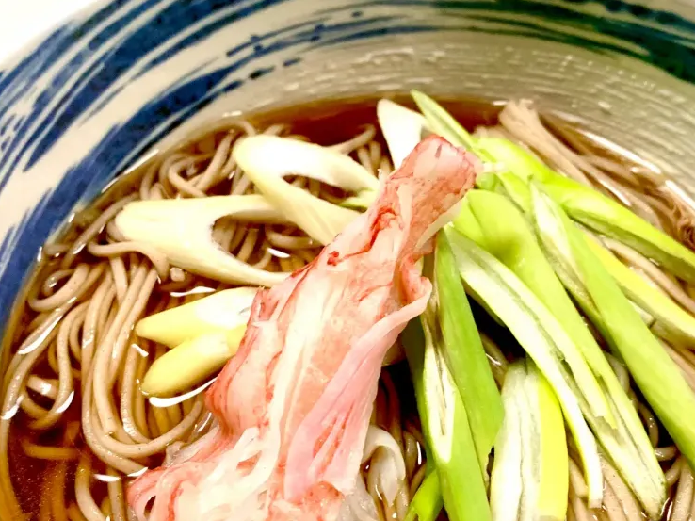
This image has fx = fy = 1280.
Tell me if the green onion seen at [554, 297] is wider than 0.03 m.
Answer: no
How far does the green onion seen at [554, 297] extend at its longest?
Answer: 0.065 m
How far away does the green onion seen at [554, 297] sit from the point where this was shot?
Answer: 0.231 m
